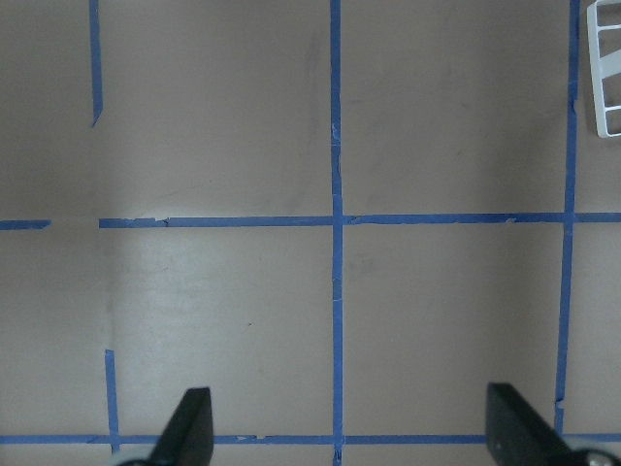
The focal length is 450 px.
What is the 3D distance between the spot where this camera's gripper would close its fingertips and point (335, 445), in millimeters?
374

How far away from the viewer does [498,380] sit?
1.579 ft

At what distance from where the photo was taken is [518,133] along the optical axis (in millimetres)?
456

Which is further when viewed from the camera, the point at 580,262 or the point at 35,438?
the point at 35,438

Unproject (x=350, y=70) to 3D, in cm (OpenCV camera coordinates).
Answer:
(3.8, -16.3, 45.3)

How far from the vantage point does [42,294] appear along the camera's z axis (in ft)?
1.581

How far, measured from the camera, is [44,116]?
1.519 ft

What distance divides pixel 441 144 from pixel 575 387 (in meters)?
0.298

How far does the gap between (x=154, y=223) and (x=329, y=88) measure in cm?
22.7

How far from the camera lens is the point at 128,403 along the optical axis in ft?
1.614

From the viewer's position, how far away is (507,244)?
467 mm

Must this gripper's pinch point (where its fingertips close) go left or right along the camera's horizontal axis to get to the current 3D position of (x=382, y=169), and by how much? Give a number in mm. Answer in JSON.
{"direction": "right", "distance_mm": 60}

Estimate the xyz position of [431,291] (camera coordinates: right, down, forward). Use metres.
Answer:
(0.124, 0.061, 0.473)

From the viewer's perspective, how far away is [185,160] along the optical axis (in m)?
0.465

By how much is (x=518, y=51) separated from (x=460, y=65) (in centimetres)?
5.9

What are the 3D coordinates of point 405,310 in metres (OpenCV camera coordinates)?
(0.098, 0.081, 0.476)

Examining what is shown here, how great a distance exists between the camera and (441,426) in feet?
1.600

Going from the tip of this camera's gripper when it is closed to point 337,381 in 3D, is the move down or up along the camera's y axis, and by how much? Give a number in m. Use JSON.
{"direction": "down", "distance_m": 0.101}

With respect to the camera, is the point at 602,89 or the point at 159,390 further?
the point at 159,390

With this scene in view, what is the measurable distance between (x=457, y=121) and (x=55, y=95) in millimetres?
410

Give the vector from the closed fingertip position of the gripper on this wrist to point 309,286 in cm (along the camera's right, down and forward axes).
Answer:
(-1.5, -0.1, 31.5)

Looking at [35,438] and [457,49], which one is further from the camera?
[35,438]

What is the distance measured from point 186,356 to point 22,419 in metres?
0.200

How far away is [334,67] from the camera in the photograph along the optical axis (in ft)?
1.487

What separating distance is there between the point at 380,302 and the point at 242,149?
21.4 centimetres
